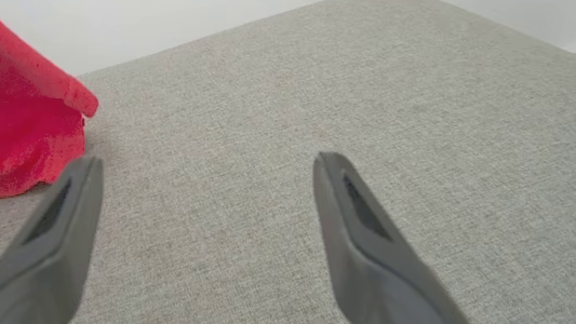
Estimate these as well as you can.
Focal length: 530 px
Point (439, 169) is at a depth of 264 mm.
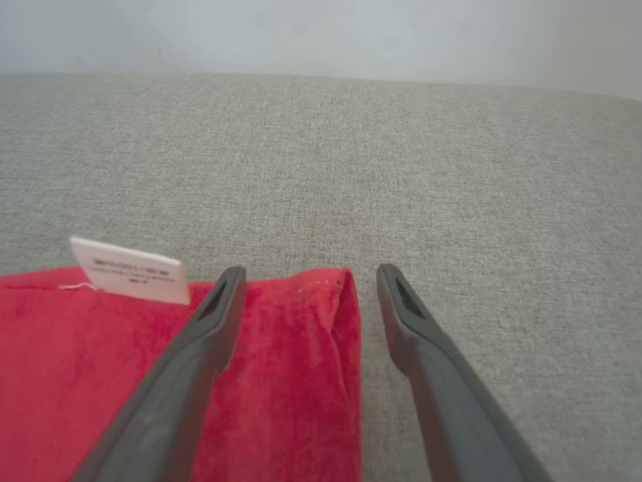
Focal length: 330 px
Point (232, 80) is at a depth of 231 mm.
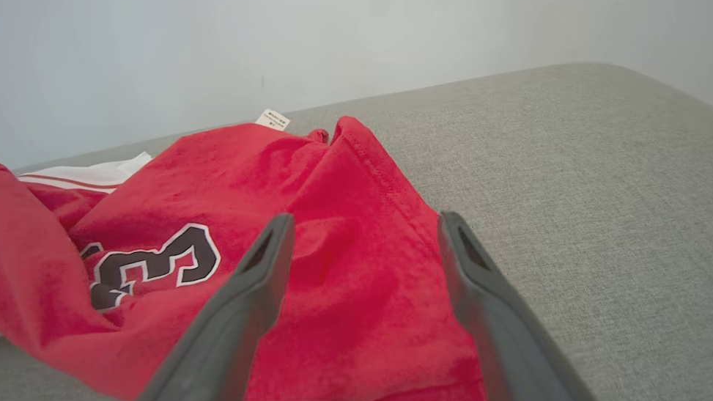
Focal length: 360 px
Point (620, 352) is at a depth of 143 mm.
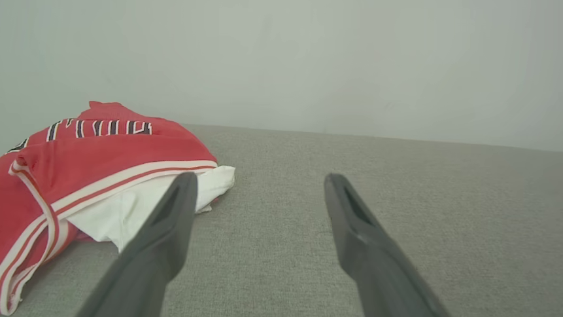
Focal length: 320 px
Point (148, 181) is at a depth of 289 mm.
